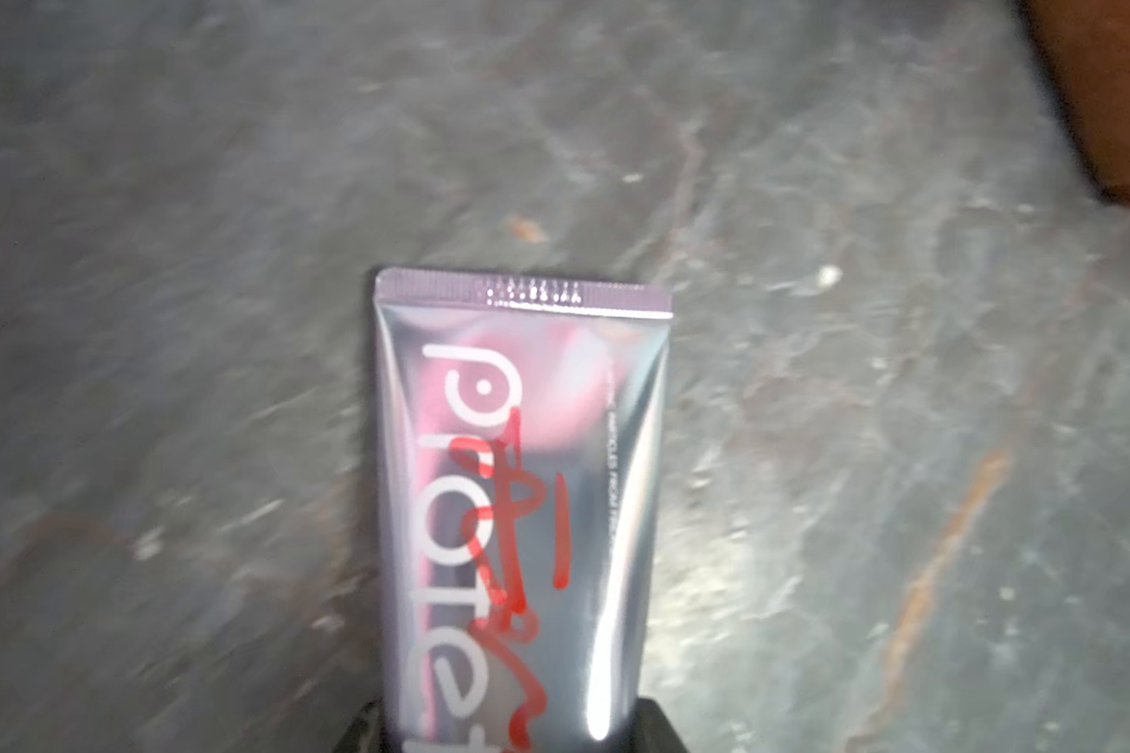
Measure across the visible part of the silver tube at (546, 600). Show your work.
Actual size ≈ 4.8 cm
Endpoints: (382, 600), (647, 600)
Size in pixels = 647 − 382 = 265 px
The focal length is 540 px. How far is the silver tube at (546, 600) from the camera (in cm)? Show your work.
Depth = focal length × actual size / size in pixels = 540 × 4.8 / 265 = 9.8 cm
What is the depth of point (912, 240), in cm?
11.7
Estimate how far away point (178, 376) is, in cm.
9.1
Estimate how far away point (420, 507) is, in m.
0.096
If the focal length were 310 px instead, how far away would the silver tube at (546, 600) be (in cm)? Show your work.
Depth = focal length × actual size / size in pixels = 310 × 4.8 / 265 = 5.6 cm
